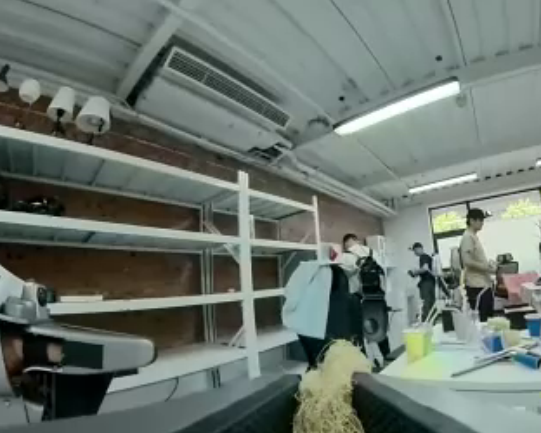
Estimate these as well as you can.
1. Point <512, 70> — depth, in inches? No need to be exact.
60 inches
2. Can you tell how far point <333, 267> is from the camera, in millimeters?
1244 millimeters
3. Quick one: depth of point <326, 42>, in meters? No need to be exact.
1.92 meters
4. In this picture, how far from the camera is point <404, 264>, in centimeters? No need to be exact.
493 centimeters
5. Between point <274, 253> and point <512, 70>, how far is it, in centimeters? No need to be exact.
300 centimeters
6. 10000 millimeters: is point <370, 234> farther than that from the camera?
no
